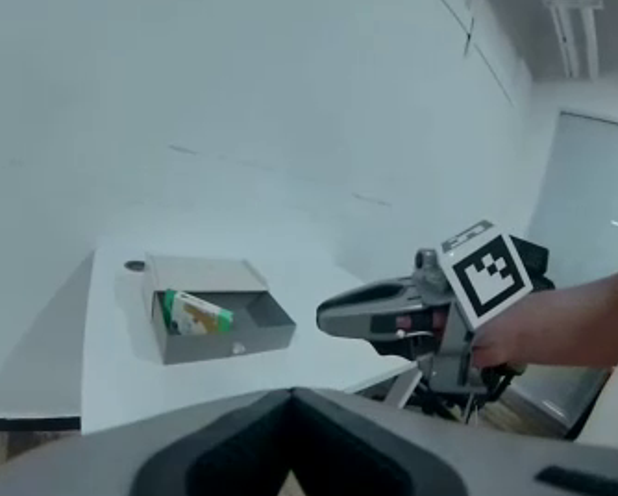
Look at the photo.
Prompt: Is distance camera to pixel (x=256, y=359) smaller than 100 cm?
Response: Yes

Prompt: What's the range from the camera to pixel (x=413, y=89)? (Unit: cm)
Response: Approximately 113.5 cm.

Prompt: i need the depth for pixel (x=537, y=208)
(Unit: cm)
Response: It's about 208.9 cm away.

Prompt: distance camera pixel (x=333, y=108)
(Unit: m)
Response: It's 0.934 m away.

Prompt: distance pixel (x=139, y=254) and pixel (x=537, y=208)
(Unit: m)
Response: ~2.861 m

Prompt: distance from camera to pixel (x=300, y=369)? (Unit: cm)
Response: The camera is 46.2 cm from pixel (x=300, y=369).

